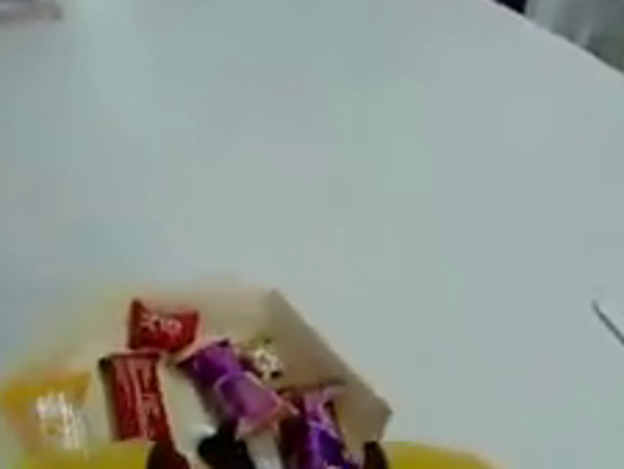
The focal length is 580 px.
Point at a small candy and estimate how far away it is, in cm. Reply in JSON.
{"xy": [156, 328], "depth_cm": 33.8}
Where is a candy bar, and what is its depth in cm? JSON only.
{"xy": [237, 398], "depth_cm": 29.4}
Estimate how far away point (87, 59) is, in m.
0.702
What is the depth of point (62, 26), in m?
0.799
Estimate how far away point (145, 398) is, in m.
0.299
